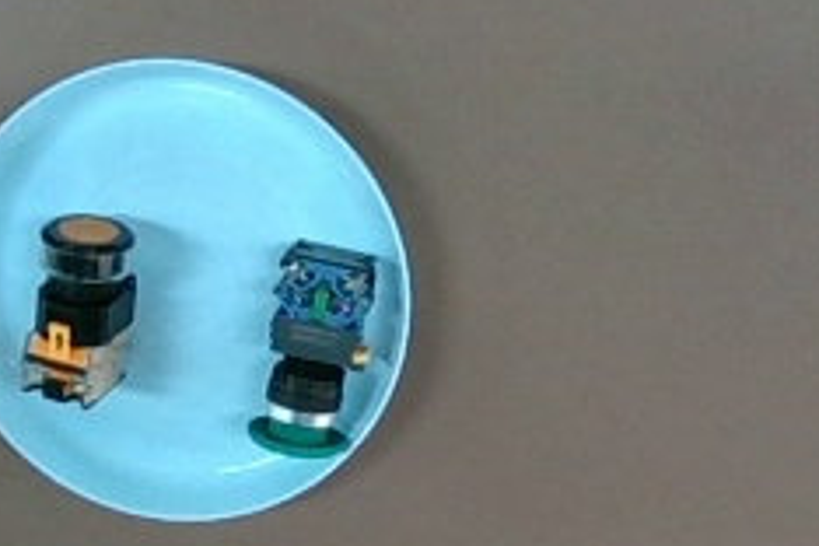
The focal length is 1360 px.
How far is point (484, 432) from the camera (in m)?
0.547
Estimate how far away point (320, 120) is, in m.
0.507
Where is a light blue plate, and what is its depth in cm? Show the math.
Position in the image: (190, 152)
Edge pixels: (18, 448), (335, 132)
Span in pixels = √((335 - 18)² + (448 - 132)²) = 448 px
True span ≈ 18.3 cm
Depth = focal length · true span / span in pixels = 1360 · 18.3 / 448 = 55.6 cm
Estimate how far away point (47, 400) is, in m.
0.555
